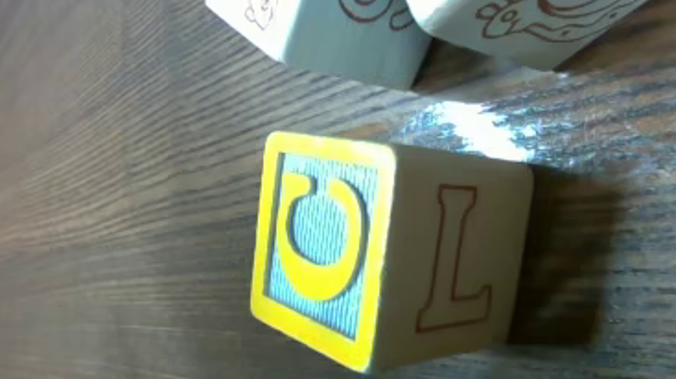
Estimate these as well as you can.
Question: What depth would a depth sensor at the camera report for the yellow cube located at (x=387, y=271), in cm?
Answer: 7.1 cm.

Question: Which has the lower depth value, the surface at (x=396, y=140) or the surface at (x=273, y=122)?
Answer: The surface at (x=396, y=140).

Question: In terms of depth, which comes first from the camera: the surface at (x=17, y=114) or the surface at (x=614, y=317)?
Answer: The surface at (x=614, y=317).

